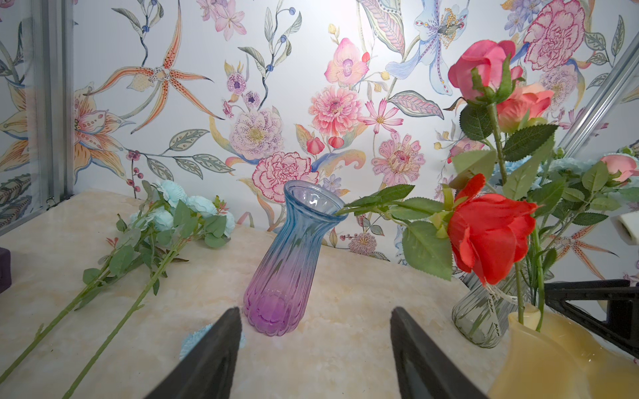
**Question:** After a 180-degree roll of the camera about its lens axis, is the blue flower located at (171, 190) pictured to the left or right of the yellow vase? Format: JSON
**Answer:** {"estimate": "right"}

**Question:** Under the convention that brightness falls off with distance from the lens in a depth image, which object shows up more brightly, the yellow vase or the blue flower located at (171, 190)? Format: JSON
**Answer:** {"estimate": "the yellow vase"}

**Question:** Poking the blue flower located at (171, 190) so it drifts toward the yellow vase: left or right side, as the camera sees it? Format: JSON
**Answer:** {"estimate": "left"}

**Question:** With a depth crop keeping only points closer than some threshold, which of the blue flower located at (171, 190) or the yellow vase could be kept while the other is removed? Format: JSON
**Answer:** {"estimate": "the yellow vase"}

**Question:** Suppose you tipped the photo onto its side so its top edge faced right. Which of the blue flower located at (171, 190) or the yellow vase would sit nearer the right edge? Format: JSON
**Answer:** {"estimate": "the blue flower"}

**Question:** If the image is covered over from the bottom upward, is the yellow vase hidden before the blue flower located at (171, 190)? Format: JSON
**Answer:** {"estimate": "yes"}

